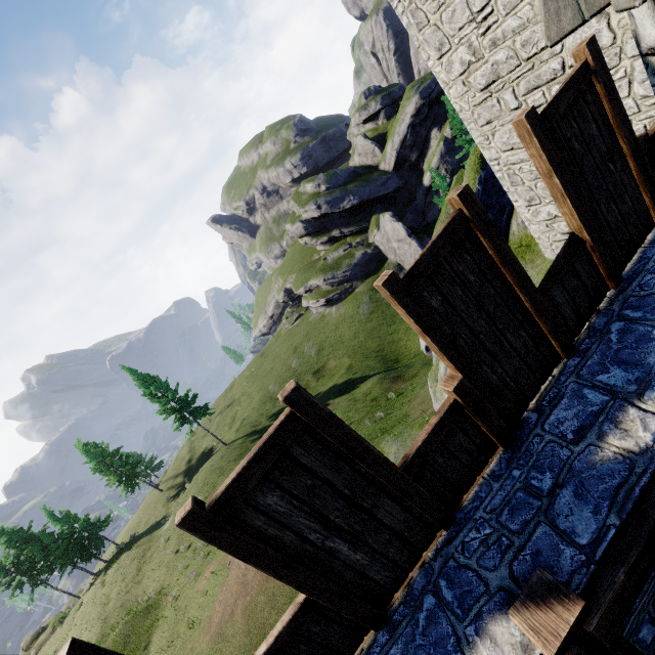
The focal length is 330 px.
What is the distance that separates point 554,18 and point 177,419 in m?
42.4

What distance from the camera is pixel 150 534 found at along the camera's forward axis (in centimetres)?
3662

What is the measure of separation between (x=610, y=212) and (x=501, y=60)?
4119 mm

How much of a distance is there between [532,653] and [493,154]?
8006 millimetres

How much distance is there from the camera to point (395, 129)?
42.0 metres

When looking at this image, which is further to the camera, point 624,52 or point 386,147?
point 386,147

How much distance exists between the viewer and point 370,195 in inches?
1795

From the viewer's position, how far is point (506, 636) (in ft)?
7.26

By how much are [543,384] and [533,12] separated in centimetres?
553

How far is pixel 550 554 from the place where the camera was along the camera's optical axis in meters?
2.34

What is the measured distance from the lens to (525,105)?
590cm

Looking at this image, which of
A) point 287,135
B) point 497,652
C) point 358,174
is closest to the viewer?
point 497,652

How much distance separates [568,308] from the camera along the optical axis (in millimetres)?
3230

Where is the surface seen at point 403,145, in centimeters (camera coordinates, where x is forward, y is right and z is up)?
(4250, 989, 2357)

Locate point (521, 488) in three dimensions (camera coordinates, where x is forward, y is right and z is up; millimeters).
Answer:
(2756, 1632, -1356)

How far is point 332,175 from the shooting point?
47750 millimetres

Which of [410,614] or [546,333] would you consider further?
[546,333]

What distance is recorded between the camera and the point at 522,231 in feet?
31.7

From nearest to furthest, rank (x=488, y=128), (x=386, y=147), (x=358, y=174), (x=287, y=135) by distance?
(x=488, y=128), (x=386, y=147), (x=358, y=174), (x=287, y=135)

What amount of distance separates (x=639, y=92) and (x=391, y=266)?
138ft

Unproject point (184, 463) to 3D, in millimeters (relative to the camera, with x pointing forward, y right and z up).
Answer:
(51188, -22315, -21195)

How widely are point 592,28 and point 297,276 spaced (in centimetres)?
5046

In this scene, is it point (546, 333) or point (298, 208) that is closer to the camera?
point (546, 333)
